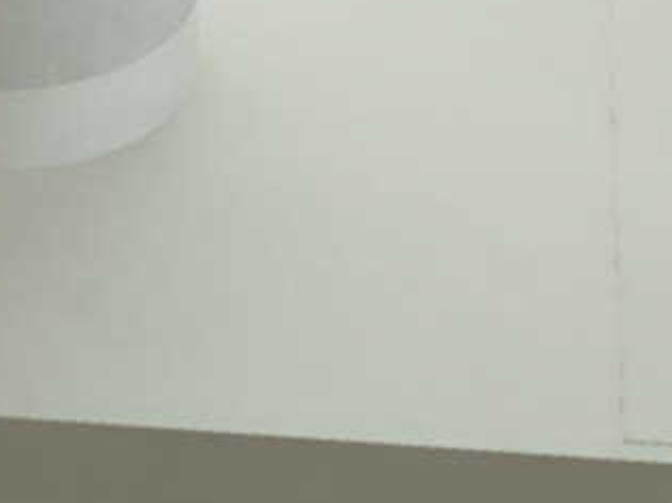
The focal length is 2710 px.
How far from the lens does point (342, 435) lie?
1.243 ft

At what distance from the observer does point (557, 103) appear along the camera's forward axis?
1.459ft

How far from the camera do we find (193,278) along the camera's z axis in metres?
0.405

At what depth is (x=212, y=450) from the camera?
0.381m

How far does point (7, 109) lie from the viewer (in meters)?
0.418

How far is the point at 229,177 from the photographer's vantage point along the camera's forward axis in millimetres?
425

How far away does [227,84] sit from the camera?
1.463 ft
